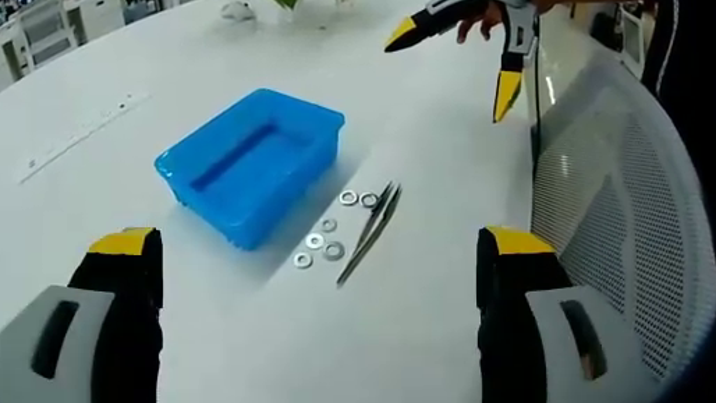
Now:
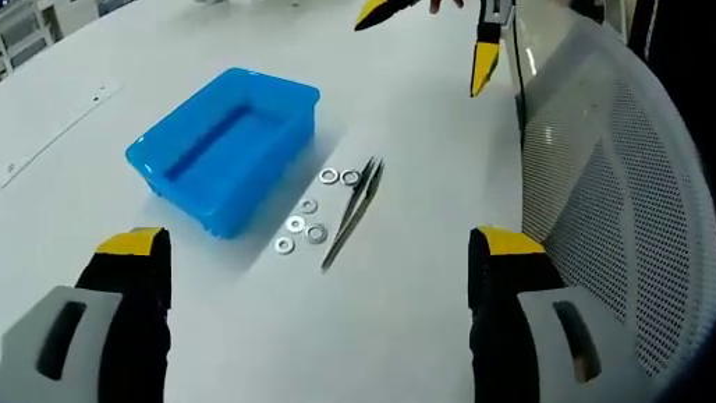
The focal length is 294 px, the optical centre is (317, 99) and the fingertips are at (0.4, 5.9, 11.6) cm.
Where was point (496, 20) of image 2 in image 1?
[519, 50]
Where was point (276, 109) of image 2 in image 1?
[301, 130]
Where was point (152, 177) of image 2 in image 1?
[179, 187]
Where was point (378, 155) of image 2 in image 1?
[396, 180]
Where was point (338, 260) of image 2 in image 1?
[353, 276]
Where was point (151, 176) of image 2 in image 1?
[177, 186]
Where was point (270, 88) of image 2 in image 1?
[297, 110]
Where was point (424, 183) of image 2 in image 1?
[440, 207]
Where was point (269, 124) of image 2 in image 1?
[293, 145]
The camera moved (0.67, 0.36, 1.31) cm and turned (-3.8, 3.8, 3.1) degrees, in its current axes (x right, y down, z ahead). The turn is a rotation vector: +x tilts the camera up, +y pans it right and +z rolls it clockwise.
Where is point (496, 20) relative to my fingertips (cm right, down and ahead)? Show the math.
Same point in image 1: (519, 50)
Lens distortion: too large to triangulate
Estimated depth ~ 25.1 cm
Right of the camera ~ 18.2 cm
Down from the camera ~ -8.0 cm
Offset = (right, down, depth) - fingertips = (18.2, -8.0, 25.1) - (0.4, 5.9, 11.6) = (17.8, -13.9, 13.5) cm
Would closing now pinch that exact spot? no
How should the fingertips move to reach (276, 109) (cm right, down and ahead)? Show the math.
Same point in image 1: (301, 130)
Lens distortion: small
Without the rotation = (301, 130) rotated by (3.8, -3.8, -3.1) degrees = (283, 112)
Parallax in x = 283 - 276 = 7 px, too small to triangulate
Estimated depth ~ 33.0 cm
Right of the camera = (x - centre x) * depth / focal length = (276 - 317) * 33.0 / 294 = -4.6 cm
Down from the camera = (y - centre y) * depth / focal length = (109 - 99) * 33.0 / 294 = 1.1 cm
Offset = (right, down, depth) - fingertips = (-4.6, 1.1, 33.0) - (0.4, 5.9, 11.6) = (-5.0, -4.8, 21.4) cm
Would closing now pinch that exact spot? no
